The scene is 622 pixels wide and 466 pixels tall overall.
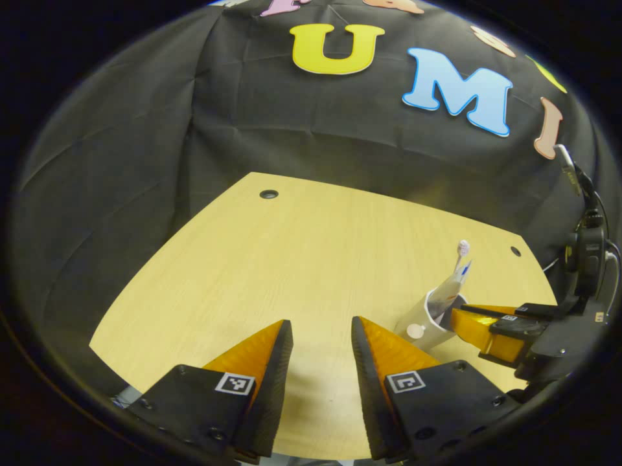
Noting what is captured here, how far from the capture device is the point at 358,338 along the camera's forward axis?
0.370ft

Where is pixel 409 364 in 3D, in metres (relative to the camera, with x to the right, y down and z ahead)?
(0.050, 0.078, 0.077)

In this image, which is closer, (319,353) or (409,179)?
(319,353)

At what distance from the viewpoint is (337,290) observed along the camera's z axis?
0.362 metres

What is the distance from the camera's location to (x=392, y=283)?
38.3 centimetres

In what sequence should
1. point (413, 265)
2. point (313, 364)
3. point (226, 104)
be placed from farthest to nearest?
point (226, 104)
point (413, 265)
point (313, 364)

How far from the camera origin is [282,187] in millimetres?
653

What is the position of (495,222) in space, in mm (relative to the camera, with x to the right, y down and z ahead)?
(769, -51, 599)

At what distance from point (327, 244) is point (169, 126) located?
0.780 m

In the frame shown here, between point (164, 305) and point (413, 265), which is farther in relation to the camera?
point (413, 265)

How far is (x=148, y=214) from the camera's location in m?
0.632

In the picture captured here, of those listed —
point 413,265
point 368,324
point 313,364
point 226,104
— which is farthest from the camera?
point 226,104

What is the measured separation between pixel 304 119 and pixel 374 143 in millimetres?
271

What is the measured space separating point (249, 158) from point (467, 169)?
2.777ft

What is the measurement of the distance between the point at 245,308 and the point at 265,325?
49mm

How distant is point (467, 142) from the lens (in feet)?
1.611

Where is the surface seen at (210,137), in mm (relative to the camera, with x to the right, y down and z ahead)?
(-434, -460, 710)

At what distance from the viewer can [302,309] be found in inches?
12.79

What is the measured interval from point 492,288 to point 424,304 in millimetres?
341

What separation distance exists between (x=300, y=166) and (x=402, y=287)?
607 mm

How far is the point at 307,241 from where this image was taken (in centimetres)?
45.9

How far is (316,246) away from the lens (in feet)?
1.470

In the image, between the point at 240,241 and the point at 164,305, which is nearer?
the point at 164,305
